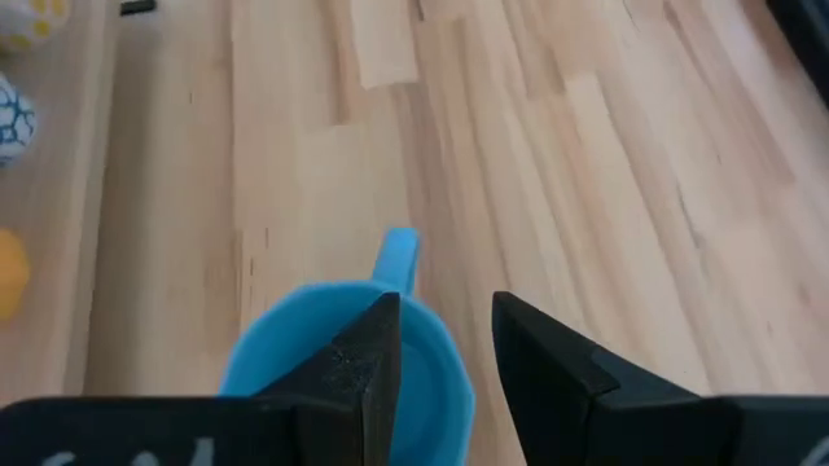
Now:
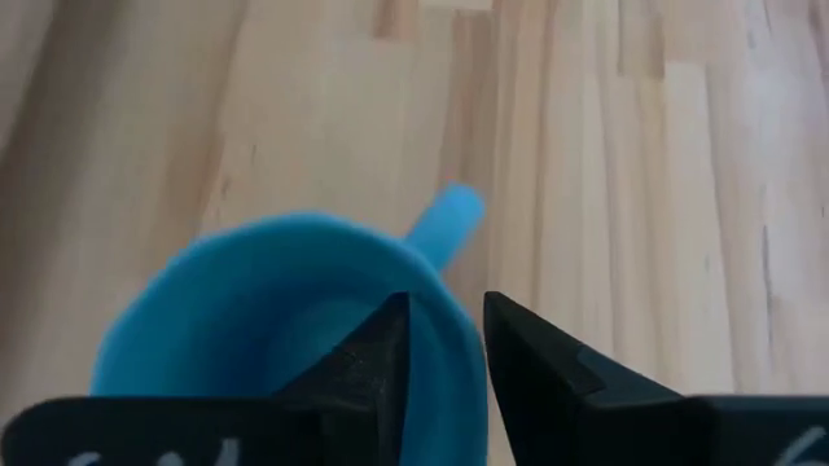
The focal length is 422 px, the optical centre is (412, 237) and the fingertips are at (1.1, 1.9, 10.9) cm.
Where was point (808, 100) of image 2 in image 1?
[684, 78]
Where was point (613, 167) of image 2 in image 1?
[545, 174]
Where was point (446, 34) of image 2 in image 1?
[388, 105]
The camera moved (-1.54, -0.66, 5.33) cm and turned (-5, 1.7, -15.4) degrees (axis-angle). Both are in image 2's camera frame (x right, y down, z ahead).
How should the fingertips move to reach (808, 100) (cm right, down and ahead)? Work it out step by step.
Match in image 1: (684, 78)
Lens distortion: small
Without the rotation = (684, 78) rotated by (5, -1.7, 15.4) degrees = (712, 117)
Disparity in x = 712 - 808 = -96 px
Pixels from centre = 712 - 412 = 300 px
Depth = (focal length × move right - pixels from centre × move ahead) / disparity = (422 × (-1.54) - 300 × 5.33) / (-96) = (-649.88 - 1599) / (-96) = -2248.88 / (-96) = 23.4 cm
Right of the camera ≈ 22.3 cm
Down from the camera ≈ -7.7 cm
From the fingertips = (right, down, depth) - fingertips = (22.3, -7.7, 23.4) - (1.1, 1.9, 10.9) = (21.2, -9.6, 12.5) cm
Between the fingers? no
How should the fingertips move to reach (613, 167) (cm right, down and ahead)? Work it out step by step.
Match in image 1: (545, 174)
Lens distortion: small
Without the rotation = (545, 174) rotated by (5, -1.7, 15.4) degrees = (550, 173)
Disparity in x = 550 - 613 = -63 px
Pixels from centre = 550 - 412 = 138 px
Depth = (focal length × move right - pixels from centre × move ahead) / disparity = (422 × (-1.54) - 138 × 5.33) / (-63) = (-649.88 - 735.54) / (-63) = -1385.42 / (-63) = 22.0 cm
Right of the camera = (x - centre x) × depth / focal length = (613 - 412) × 22.0 / 422 = 10.5 cm
Down from the camera = (y - centre y) × depth / focal length = (167 - 237) × 22.0 / 422 = -3.6 cm
From the fingertips = (right, down, depth) - fingertips = (10.5, -3.6, 22.0) - (1.1, 1.9, 10.9) = (9.4, -5.5, 11.1) cm
Between the fingers? no
